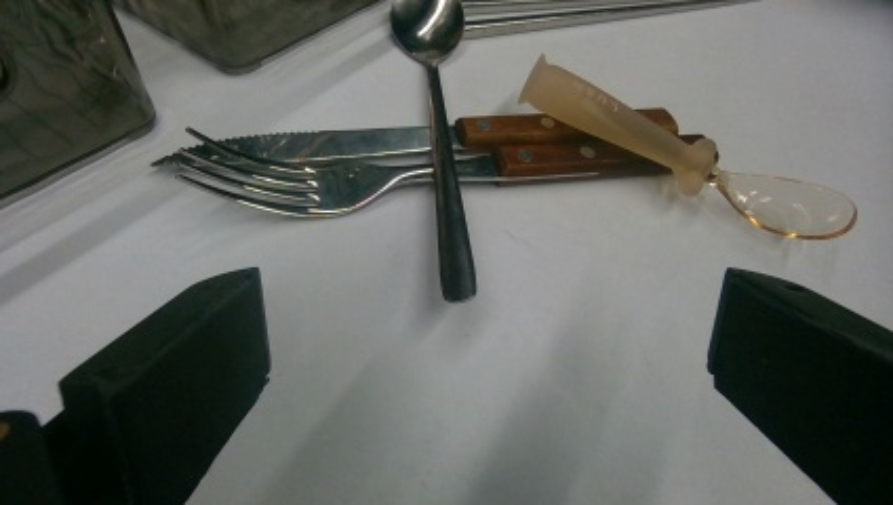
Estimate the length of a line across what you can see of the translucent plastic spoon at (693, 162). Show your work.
Actual size ≈ 12.6 cm
Endpoints: (525, 85), (845, 231)
Size in the image = √((845 − 525)² + (231 − 85)²) = 352 px
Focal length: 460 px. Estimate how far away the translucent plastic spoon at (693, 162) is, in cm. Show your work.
Distance = focal length × actual size / size in the image = 460 × 12.6 / 352 = 16.5 cm
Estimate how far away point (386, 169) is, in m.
0.17
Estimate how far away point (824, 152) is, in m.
0.22
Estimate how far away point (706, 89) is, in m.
0.24
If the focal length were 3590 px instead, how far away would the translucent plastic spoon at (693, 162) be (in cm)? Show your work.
Distance = focal length × actual size / size in the image = 3590 × 12.6 / 352 = 128.5 cm
